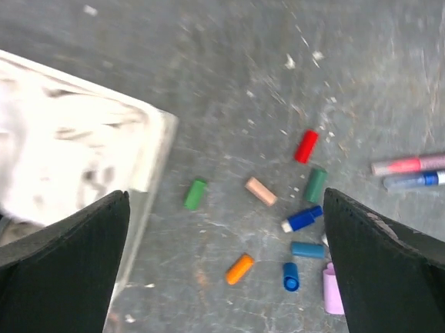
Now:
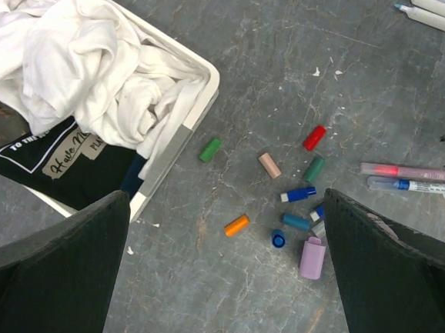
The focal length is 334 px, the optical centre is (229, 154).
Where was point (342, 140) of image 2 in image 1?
[341, 140]
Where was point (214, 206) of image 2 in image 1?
[208, 251]
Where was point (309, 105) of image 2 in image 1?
[290, 107]
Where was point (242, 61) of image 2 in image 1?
[194, 71]
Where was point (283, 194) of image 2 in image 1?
[285, 224]
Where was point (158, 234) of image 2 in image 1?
[154, 295]
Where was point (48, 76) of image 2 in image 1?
out of view
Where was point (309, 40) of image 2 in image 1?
[270, 23]
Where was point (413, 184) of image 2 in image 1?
[442, 176]
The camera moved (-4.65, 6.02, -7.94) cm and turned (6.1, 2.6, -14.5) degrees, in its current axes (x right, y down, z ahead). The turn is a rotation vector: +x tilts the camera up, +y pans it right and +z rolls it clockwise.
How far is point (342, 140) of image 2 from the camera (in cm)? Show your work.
Match in image 1: (341, 140)
Lens distortion: small
Without the rotation = (341, 140) rotated by (-6.1, -2.6, 14.5) degrees = (321, 202)
Shift in y = 202 - 140 = 62 px
Pixels from centre = 202 - 154 = 48 px
Depth = (focal length * move down - pixels from centre * move ahead) / shift = (334 * 6.02 - 48 * (-7.94)) / 62 = (2010.68 - (-381.12)) / 62 = 2391.8 / 62 = 38.6 cm
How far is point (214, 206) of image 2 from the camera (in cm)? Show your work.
Match in image 1: (208, 251)
Lens distortion: small
Without the rotation = (208, 251) rotated by (-6.1, -2.6, 14.5) degrees = (163, 280)
Shift in y = 280 - 206 = 74 px
Pixels from centre = 280 - 154 = 126 px
Depth = (focal length * move down - pixels from centre * move ahead) / shift = (334 * 6.02 - 126 * (-7.94)) / 74 = (2010.68 - (-1000.44)) / 74 = 3011.12 / 74 = 40.7 cm
